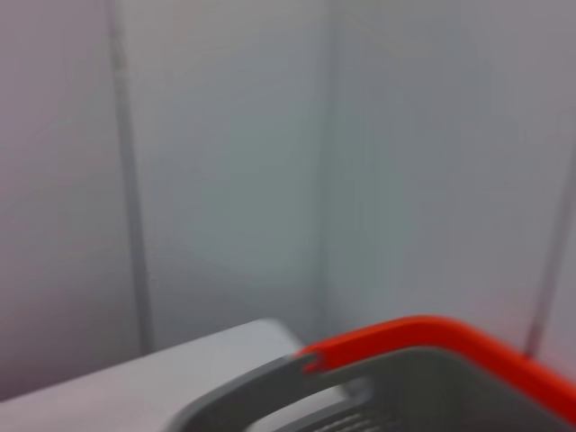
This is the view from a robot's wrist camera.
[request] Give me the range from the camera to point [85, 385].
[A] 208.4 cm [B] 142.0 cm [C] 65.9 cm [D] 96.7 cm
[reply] C
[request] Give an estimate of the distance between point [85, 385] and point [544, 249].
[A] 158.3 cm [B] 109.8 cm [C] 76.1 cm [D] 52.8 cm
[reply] D
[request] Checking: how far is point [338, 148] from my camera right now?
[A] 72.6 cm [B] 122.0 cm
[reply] A
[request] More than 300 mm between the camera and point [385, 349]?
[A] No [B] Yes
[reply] B
